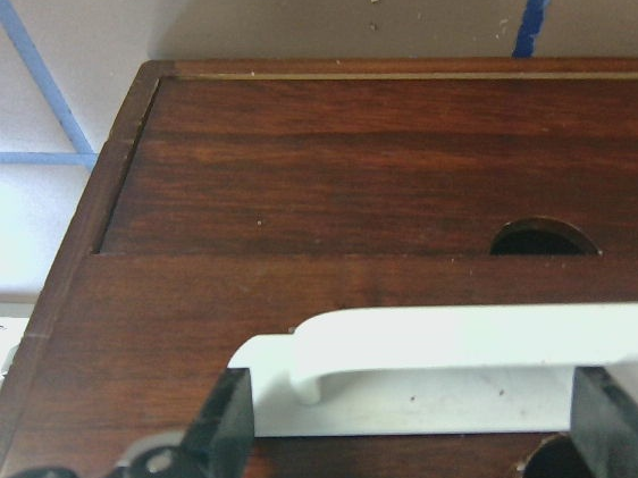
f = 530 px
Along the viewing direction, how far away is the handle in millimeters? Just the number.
137
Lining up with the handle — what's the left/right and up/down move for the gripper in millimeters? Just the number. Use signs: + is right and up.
[+43, +18]
